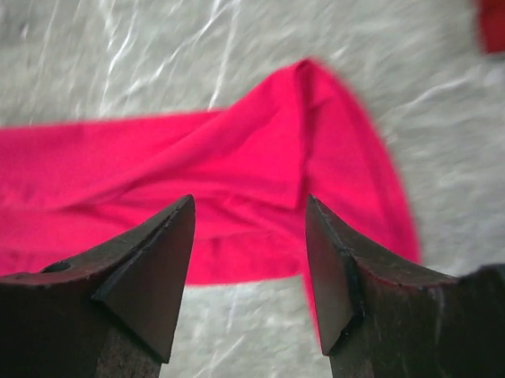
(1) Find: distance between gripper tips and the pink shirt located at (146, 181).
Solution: 174 mm
